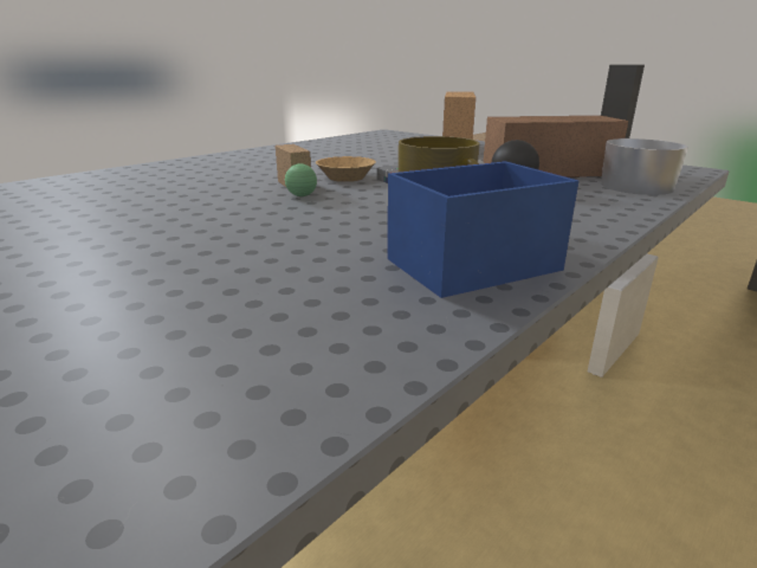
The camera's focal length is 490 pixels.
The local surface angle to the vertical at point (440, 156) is 0 degrees.
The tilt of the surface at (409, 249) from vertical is 0 degrees.
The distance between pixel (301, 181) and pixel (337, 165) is 17.1cm.
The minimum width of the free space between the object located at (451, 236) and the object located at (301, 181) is 23.4cm.
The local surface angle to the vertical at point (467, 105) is 0 degrees.
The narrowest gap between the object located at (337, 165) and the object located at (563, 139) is 18.8cm.
